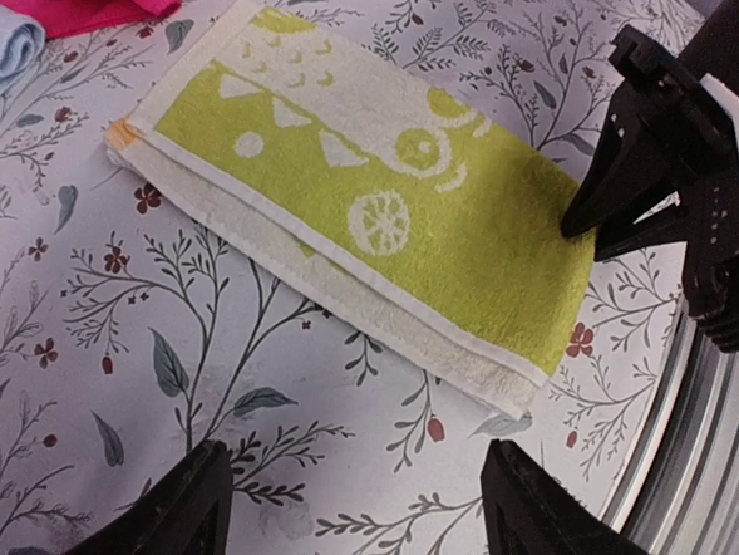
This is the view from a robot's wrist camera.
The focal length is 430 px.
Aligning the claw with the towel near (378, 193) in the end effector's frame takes 9 millimetres right and 25 millimetres up.
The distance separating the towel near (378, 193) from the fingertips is 128 millimetres.
